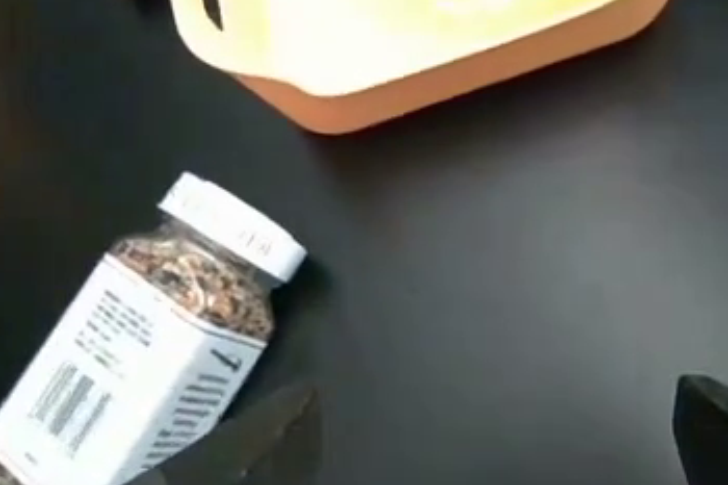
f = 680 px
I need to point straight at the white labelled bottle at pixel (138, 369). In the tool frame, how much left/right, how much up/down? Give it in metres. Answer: 0.093 metres left, then 0.029 metres down
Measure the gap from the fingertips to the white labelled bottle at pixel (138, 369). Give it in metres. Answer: approximately 0.120 metres
